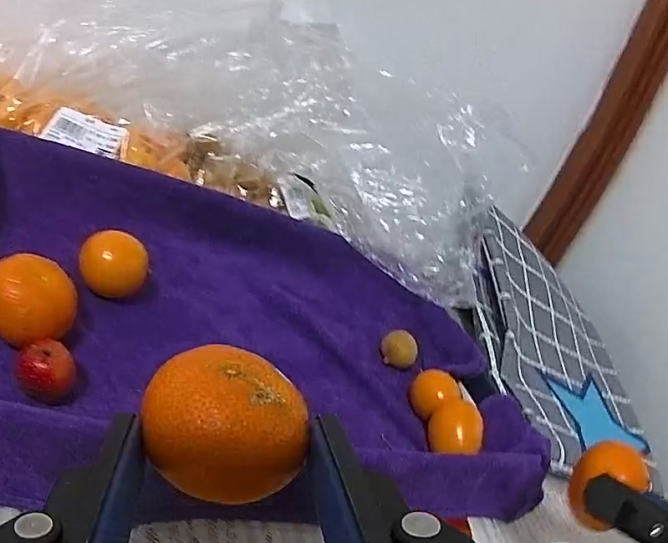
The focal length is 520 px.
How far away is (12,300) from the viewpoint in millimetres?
165

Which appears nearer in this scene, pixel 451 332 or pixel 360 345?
pixel 360 345

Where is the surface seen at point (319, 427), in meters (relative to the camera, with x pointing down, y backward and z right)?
(0.034, -0.110, -0.002)

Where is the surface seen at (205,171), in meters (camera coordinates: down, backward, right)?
(-0.079, -0.392, -0.100)

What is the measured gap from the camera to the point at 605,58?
0.655 m

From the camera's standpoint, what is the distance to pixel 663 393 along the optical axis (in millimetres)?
571

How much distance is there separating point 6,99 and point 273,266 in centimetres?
23.8

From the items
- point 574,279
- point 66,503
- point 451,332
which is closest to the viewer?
point 66,503

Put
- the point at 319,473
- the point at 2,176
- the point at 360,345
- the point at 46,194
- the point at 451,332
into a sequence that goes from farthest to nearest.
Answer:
the point at 451,332
the point at 360,345
the point at 46,194
the point at 2,176
the point at 319,473

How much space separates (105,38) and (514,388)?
0.425 metres

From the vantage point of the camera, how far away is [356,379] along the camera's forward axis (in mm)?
300

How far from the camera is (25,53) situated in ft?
1.038

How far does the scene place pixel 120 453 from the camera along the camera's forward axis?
90mm

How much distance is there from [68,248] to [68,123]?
0.133 m

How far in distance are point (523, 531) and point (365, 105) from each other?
33.7 centimetres

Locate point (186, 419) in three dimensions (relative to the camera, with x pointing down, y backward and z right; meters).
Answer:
(0.031, -0.100, -0.030)

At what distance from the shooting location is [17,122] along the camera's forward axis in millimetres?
313

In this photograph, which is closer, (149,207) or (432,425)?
(432,425)

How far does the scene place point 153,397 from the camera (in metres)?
0.104

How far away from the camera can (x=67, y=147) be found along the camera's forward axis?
27.4cm

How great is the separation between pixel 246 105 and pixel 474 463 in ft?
1.082

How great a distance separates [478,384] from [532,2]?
19.58 inches

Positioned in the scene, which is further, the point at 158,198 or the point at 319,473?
the point at 158,198
